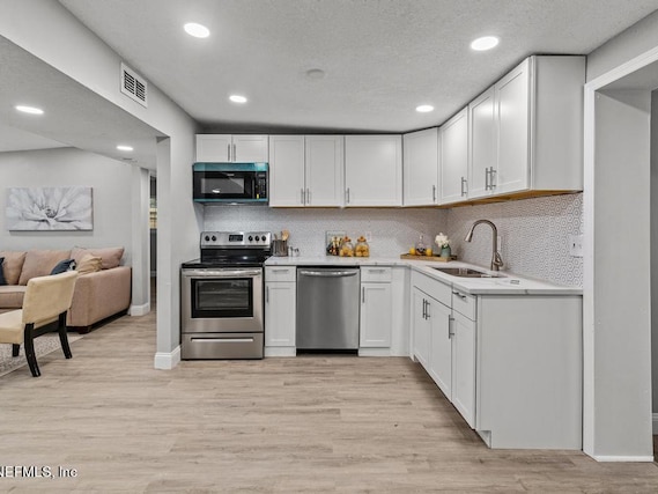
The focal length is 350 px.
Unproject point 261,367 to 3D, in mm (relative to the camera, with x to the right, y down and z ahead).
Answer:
(-625, 1114, 3244)

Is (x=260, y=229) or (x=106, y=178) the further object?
(x=106, y=178)

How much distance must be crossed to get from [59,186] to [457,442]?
6.13m

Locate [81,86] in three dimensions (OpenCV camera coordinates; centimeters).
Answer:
(-144, -94, 200)

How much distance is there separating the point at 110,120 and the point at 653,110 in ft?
12.5

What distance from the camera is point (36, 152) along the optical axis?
527 cm

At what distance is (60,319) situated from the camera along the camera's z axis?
11.0 feet

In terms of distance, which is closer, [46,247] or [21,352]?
[21,352]

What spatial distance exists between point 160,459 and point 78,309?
3.06 metres

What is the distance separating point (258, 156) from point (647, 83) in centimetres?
303

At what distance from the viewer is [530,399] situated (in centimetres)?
211

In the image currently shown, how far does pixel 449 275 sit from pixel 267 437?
1.64 metres

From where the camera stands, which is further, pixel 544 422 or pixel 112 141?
pixel 112 141

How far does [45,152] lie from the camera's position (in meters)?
5.26

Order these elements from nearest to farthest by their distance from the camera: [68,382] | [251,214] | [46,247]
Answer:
[68,382] < [251,214] < [46,247]

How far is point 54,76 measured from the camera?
1866 millimetres

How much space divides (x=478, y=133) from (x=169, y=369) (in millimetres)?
3313

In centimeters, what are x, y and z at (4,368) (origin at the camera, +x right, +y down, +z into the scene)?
(-291, 109, 304)

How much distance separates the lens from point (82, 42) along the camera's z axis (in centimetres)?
193

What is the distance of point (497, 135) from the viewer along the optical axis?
255 centimetres

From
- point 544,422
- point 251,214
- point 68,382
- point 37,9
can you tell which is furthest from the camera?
point 251,214

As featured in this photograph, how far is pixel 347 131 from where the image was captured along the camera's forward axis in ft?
12.9

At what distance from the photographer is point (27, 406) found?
242 centimetres
